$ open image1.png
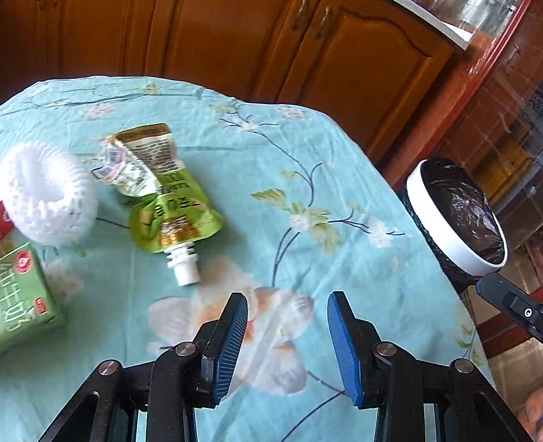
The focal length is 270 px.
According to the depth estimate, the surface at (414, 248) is 26 cm from the camera.
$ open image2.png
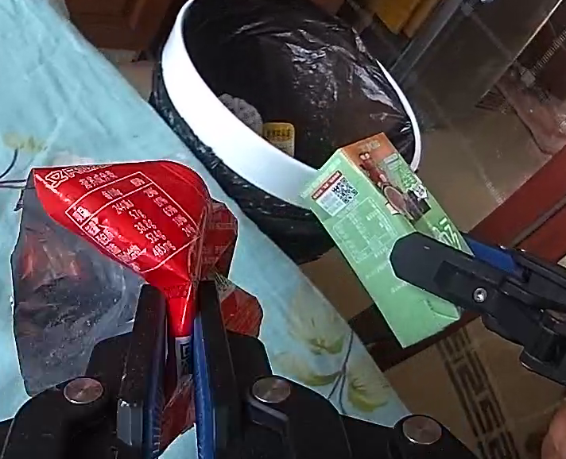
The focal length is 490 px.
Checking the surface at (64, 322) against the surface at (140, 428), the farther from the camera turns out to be the surface at (64, 322).
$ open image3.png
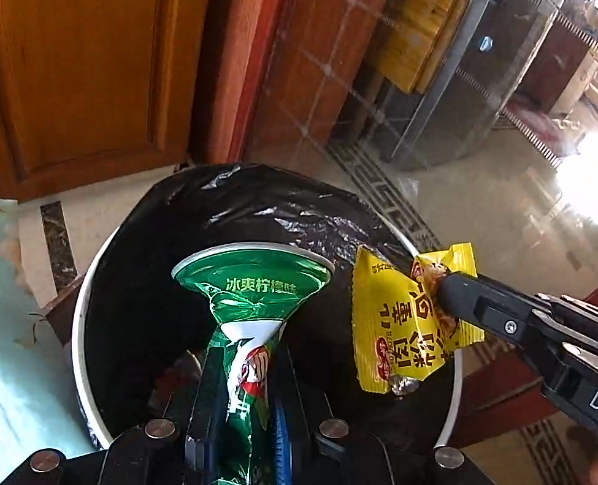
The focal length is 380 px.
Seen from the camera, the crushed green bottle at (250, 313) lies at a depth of 10 cm.
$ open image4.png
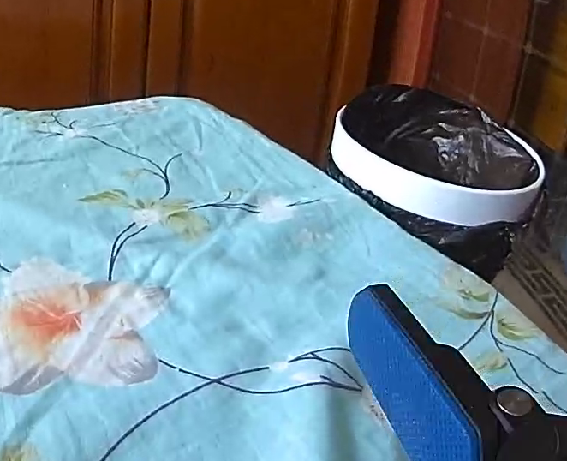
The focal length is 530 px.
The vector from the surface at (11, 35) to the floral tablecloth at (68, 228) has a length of 71 cm.
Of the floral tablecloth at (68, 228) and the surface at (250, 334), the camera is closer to the surface at (250, 334).
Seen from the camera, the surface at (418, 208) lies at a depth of 39 cm.
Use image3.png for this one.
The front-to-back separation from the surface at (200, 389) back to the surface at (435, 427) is 9 cm.
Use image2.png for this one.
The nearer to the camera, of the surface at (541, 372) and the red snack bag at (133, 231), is the red snack bag at (133, 231).
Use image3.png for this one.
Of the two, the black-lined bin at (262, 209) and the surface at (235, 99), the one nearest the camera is the black-lined bin at (262, 209).
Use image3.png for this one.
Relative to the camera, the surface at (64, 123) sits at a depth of 59 cm.
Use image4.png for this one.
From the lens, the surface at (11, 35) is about 81 cm away.
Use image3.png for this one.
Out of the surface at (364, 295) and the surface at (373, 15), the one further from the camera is the surface at (373, 15).
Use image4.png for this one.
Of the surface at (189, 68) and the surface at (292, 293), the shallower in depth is the surface at (292, 293).
